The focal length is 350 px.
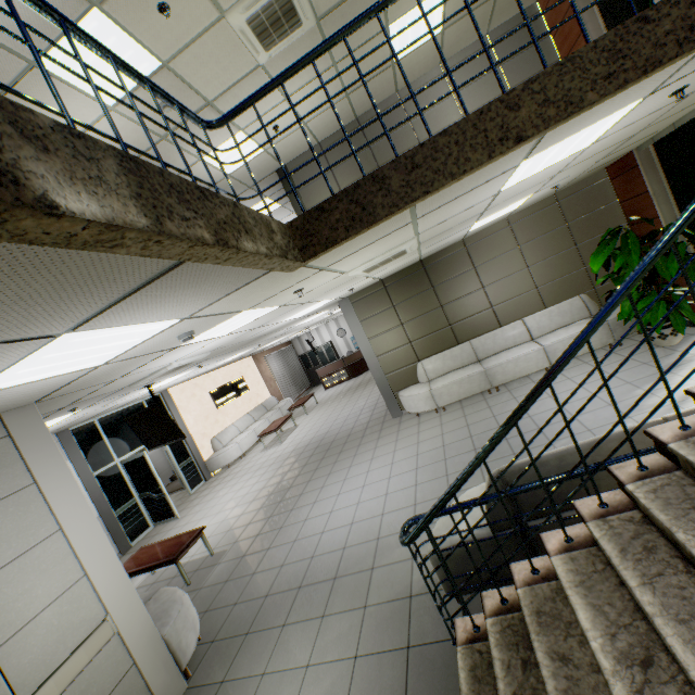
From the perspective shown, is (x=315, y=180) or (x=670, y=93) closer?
(x=670, y=93)

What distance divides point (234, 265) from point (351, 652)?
11.5 ft

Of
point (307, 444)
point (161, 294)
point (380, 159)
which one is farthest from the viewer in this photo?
point (307, 444)

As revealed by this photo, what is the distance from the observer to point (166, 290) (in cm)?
198

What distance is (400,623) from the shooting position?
3178 millimetres

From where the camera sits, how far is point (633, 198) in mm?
6629

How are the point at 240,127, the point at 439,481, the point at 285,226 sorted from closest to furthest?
the point at 285,226 < the point at 439,481 < the point at 240,127

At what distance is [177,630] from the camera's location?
375 centimetres

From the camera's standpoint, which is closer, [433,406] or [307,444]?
[433,406]

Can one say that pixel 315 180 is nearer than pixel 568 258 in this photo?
No

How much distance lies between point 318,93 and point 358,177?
1951mm

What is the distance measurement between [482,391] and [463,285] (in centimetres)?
247

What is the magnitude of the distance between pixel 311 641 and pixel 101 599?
2.03 m

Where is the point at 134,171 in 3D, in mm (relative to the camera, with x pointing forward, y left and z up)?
(1145, 703, 581)

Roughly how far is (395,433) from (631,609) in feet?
19.7

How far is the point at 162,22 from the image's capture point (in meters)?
4.07

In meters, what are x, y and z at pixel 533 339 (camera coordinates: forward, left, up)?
(7.64, -4.09, 0.18)

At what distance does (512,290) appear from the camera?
780cm

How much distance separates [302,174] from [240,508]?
7.88 metres

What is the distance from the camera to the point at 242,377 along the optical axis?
1559 cm

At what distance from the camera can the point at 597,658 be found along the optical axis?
1.68 metres

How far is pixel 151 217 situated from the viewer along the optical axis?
1.13 m

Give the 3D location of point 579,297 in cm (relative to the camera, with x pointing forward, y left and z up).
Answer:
(744, -496, 108)
